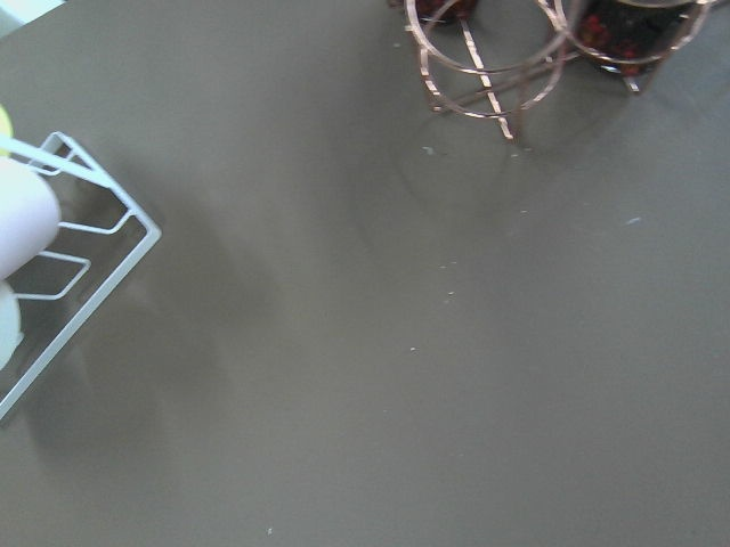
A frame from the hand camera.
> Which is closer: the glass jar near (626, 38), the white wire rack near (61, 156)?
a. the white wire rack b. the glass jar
b
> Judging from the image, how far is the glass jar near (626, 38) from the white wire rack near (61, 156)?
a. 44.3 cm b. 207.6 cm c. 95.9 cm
a
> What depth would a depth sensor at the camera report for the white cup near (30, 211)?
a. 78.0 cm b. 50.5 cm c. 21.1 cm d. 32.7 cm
d
